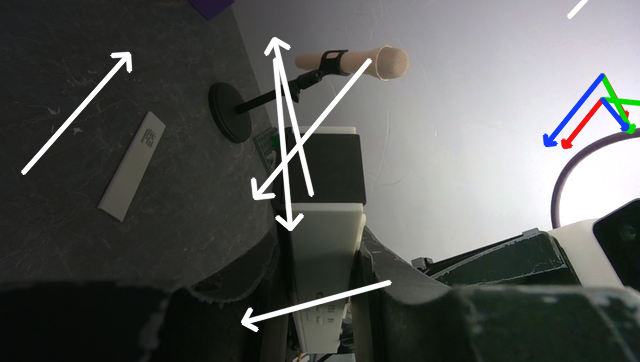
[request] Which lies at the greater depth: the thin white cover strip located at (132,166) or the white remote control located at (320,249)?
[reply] The thin white cover strip
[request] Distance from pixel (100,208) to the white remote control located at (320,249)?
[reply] 0.313m
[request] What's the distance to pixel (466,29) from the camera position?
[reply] 0.704m
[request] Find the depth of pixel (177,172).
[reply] 0.437m
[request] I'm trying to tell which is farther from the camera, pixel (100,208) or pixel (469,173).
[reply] Pixel (469,173)
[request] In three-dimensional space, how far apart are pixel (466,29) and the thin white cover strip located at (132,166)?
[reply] 0.700m
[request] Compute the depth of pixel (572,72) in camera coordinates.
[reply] 0.682m
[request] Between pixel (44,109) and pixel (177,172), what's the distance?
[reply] 0.164m
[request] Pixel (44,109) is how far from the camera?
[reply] 0.292m
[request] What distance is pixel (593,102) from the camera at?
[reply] 0.686m
